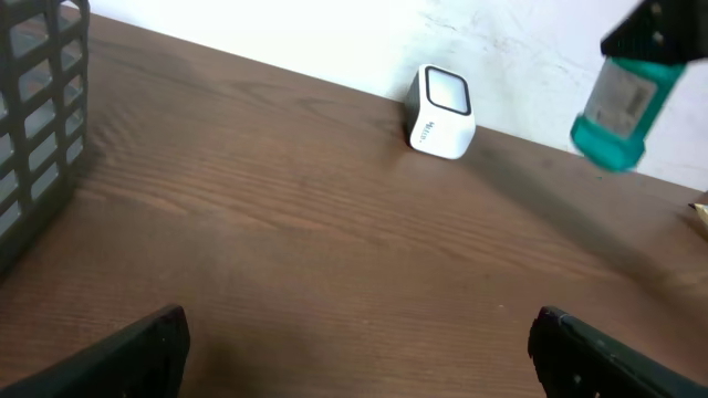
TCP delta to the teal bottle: Right by 24.4 cm, then up by 0.7 cm, then forward by 26.1 cm.
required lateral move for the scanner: Right.
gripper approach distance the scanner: 41.5 cm.
